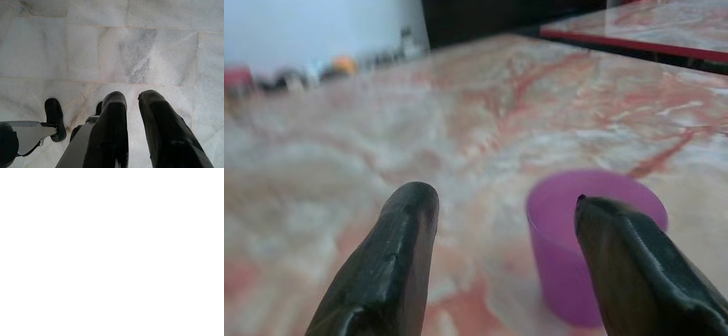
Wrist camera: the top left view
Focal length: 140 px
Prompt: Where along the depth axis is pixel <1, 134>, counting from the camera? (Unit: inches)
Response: Looks like 12.4 in.

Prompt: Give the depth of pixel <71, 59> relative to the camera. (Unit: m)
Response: 0.647 m.

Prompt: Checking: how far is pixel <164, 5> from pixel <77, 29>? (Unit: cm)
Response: Estimated: 40.3 cm.

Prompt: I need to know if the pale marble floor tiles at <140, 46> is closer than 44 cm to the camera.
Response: No

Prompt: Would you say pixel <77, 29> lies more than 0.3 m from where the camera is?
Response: Yes

